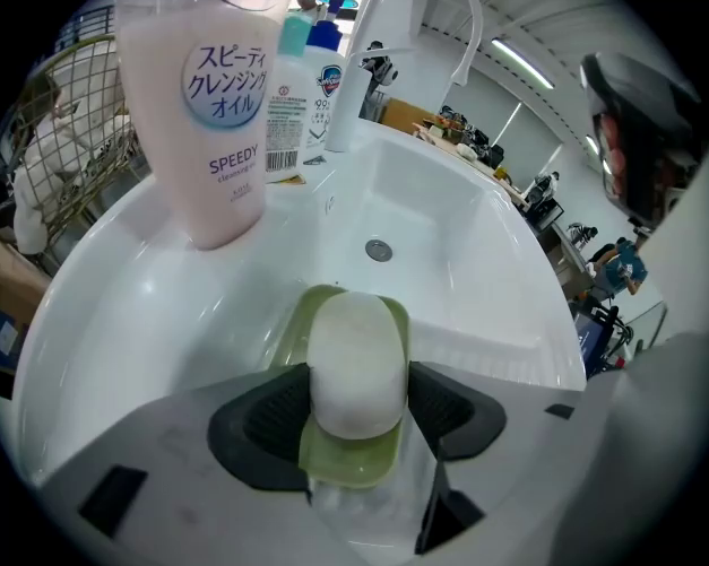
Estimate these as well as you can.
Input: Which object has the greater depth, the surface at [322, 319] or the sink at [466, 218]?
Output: the sink at [466, 218]
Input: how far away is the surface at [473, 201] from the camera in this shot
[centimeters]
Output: 34.3 cm
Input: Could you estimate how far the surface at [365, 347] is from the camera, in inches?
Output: 3.5 in
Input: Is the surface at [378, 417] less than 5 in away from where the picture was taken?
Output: yes
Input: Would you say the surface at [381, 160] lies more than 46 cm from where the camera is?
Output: no
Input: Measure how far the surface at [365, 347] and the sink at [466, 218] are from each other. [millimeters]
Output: 421 mm
